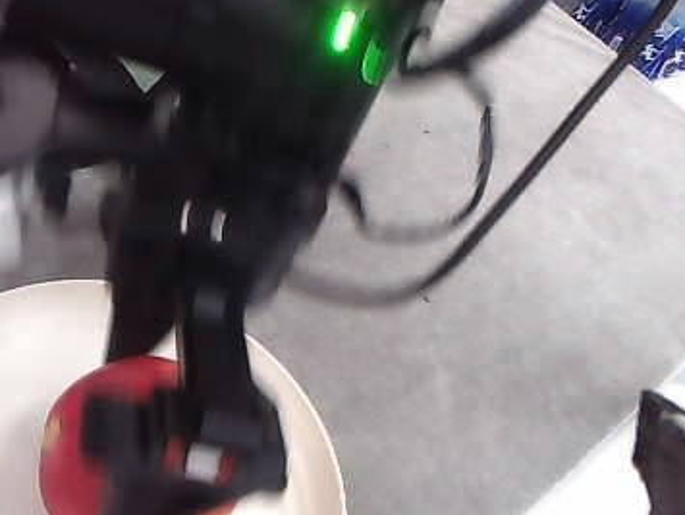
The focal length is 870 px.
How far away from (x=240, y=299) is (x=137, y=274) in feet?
0.116

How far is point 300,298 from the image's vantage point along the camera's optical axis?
0.510 meters

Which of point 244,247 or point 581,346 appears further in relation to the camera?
point 581,346

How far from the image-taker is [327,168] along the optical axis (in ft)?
0.852

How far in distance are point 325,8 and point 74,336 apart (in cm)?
24.9

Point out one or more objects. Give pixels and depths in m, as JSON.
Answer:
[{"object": "pomegranate", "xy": [72, 458], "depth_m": 0.311}, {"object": "plate", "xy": [8, 375], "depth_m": 0.389}]

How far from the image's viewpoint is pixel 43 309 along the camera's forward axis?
1.332 ft

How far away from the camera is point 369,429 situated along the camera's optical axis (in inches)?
18.43

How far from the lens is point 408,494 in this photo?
17.73 inches

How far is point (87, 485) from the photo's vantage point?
0.308 meters

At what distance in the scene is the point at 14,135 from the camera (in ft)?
0.863

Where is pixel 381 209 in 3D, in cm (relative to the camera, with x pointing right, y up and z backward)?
(2.7, 3.3, -60.2)

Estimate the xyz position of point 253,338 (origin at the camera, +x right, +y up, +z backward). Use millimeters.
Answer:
(-48, -44, -474)

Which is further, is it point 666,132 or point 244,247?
point 666,132

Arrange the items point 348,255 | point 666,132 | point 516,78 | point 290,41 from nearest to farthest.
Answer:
point 290,41, point 348,255, point 516,78, point 666,132

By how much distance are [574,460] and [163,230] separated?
33.5cm

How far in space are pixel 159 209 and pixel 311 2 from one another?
84mm

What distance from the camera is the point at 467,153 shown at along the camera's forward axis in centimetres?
70.2
